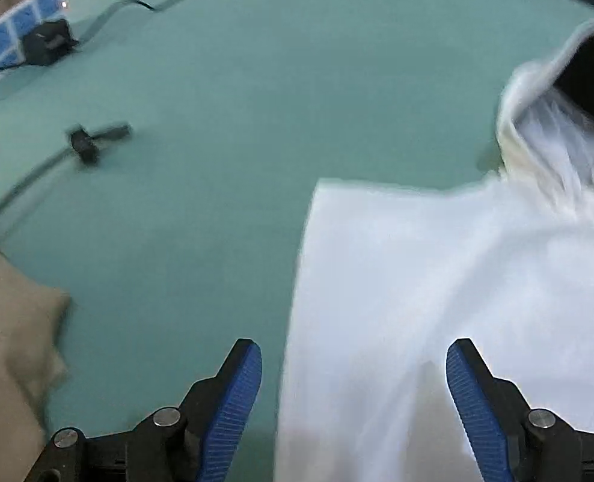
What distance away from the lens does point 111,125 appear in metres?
0.240

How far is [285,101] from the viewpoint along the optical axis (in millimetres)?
254

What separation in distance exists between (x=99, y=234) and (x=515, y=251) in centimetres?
22.6

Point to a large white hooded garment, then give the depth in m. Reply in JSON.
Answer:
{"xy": [509, 288], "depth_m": 0.159}

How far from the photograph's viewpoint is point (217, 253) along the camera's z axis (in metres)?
0.183

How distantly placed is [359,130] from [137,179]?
14.6 centimetres

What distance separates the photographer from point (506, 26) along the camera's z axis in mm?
399

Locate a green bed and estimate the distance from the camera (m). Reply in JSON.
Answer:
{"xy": [237, 94], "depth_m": 0.260}

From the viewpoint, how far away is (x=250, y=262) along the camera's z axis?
180 mm

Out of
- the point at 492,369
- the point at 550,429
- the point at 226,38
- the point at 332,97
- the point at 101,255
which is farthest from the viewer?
the point at 226,38

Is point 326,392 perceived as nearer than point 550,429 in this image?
No

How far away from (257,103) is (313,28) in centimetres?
14.7

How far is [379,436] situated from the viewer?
0.126 m

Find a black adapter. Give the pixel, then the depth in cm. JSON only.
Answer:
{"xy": [88, 140], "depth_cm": 20.7}

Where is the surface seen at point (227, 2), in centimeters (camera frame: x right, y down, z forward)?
(-9.5, -28.6, 37.8)

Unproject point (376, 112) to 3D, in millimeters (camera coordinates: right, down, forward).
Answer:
(55, -93, 251)

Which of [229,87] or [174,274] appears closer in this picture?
[174,274]

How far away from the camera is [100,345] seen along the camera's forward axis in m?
0.153

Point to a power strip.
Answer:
(16, 29)

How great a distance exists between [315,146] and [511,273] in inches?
5.43

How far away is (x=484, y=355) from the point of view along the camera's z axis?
0.140 metres
